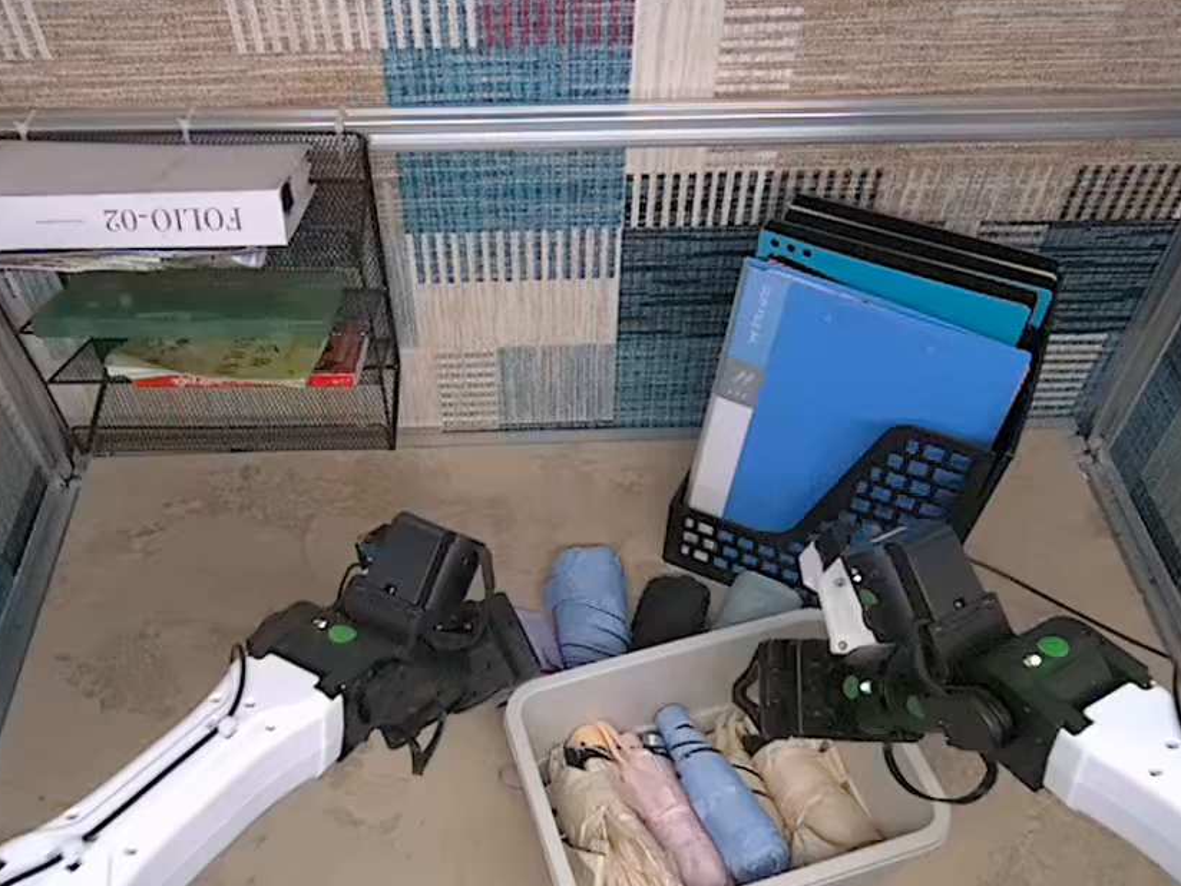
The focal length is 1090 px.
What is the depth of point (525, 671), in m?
0.772
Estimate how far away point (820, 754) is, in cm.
92.6
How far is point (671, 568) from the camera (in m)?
1.115
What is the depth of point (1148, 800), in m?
0.505
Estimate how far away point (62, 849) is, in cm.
46.5
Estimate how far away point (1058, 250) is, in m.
1.097
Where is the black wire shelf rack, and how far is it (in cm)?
(285, 347), 103.8 cm
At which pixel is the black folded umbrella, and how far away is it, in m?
(671, 605), 1.063 m
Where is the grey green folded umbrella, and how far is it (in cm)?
(750, 595), 105.1 cm
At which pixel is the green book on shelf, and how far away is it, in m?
(82, 304), 0.994 m
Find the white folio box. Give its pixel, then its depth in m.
(5, 197), 0.812 m
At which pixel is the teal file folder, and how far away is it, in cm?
(1002, 306), 89.3 cm
